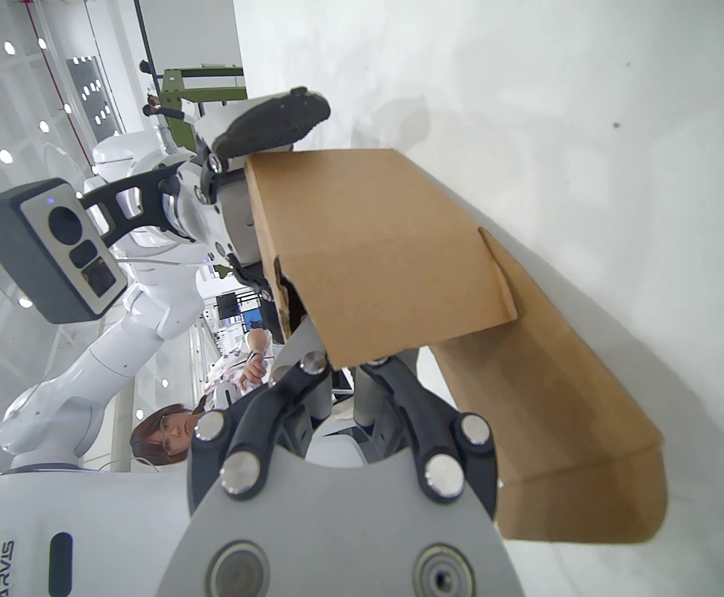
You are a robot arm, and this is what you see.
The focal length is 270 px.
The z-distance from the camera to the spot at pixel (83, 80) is 159 inches.
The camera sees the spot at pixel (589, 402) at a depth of 3 inches.
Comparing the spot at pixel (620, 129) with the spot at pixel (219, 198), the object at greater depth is the spot at pixel (219, 198).
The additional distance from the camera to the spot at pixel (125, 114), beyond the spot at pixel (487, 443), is 176 inches.
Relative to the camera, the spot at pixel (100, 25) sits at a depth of 138 inches.
